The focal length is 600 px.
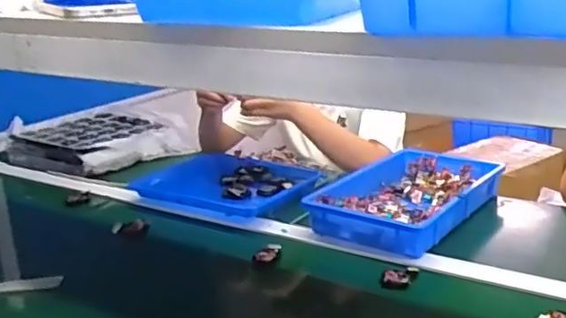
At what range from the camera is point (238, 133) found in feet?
4.782

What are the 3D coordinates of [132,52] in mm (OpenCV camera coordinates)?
(-124, -94, 551)

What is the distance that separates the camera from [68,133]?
153.2 cm

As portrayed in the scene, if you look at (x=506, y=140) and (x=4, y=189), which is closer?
(x=4, y=189)

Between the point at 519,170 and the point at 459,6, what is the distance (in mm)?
2220

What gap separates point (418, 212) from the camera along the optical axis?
1.039 meters

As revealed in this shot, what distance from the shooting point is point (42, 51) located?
64.3 cm

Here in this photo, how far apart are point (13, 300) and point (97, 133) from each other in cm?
44.4

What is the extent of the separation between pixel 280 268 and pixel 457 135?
68.97 inches

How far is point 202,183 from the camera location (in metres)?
1.265

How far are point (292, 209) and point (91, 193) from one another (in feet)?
1.473

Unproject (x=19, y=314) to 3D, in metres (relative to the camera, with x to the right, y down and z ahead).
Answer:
(-0.607, 0.371, 1.612)

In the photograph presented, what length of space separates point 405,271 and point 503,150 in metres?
1.833

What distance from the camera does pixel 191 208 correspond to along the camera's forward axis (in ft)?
3.904

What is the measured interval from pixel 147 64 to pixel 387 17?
0.863 feet

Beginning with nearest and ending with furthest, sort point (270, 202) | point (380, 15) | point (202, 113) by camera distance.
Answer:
point (380, 15)
point (270, 202)
point (202, 113)

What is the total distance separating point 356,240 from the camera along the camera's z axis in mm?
974

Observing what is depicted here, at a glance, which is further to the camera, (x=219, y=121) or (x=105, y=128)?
(x=105, y=128)

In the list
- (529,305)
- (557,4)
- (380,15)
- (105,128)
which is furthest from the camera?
(105,128)

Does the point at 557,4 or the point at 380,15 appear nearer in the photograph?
the point at 557,4

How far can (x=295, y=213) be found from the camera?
1.126 m

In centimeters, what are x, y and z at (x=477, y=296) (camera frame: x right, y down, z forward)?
(27.3, 19.1, 80.0)

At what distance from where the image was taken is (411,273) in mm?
861
